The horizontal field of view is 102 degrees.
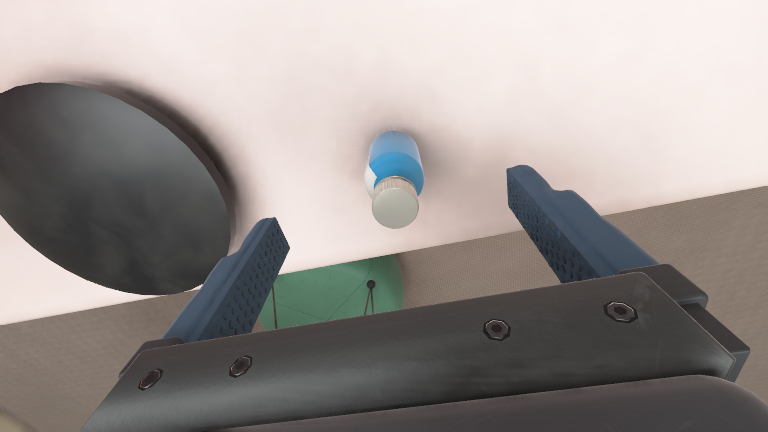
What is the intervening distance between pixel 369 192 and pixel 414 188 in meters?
0.03

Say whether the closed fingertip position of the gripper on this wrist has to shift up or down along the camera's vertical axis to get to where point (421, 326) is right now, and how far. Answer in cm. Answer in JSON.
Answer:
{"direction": "down", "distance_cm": 2.4}

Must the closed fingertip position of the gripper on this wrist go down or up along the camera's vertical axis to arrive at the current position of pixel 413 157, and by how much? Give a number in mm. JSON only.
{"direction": "up", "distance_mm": 32}

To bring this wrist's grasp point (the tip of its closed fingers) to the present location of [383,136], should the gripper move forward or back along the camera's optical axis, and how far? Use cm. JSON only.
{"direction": "forward", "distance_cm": 5.9}

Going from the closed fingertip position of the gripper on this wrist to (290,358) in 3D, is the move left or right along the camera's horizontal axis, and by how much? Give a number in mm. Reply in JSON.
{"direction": "left", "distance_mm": 21}

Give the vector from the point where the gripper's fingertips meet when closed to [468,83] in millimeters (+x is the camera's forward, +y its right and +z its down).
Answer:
(54, 53, -85)

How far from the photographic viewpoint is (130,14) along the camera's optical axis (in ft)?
0.62

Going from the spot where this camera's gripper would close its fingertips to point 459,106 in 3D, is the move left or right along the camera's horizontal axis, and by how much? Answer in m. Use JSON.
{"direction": "right", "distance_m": 0.049}

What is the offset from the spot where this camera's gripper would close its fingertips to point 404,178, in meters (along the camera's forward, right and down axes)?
(0.012, 0.008, -0.017)

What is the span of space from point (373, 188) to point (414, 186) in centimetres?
2.6

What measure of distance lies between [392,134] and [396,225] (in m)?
0.08

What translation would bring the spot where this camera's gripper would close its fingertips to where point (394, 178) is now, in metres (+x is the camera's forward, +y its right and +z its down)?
(0.011, 0.003, -0.017)

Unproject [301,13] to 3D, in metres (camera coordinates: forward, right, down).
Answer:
(0.188, -0.050, -0.122)

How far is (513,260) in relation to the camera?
1204mm

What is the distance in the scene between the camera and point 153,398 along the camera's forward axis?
0.201ft

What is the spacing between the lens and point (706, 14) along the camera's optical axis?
0.18m

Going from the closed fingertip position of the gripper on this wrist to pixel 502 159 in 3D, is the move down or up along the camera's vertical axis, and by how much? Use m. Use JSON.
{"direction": "up", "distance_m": 0.039}

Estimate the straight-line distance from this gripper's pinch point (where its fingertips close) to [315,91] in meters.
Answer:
0.11

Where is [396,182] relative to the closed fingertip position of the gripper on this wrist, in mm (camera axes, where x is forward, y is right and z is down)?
(6, 3, -14)

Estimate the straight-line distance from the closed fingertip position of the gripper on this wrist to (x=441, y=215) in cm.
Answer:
11.3
